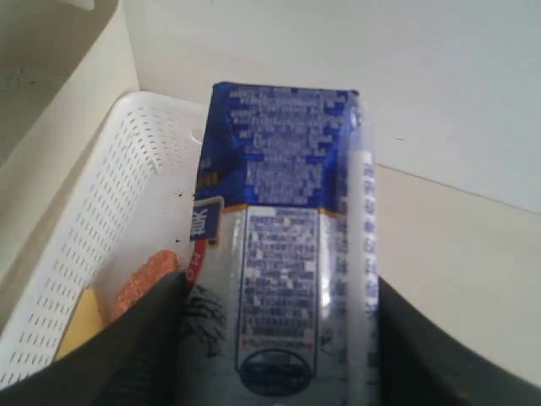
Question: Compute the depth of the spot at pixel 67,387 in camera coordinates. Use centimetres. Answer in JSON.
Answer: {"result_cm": 6.4}

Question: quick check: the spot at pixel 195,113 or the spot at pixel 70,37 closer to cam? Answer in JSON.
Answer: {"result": "spot at pixel 195,113"}

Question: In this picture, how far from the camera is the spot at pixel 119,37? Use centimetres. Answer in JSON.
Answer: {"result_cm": 26.1}

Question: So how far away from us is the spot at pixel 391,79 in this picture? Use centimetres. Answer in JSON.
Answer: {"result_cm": 28.6}

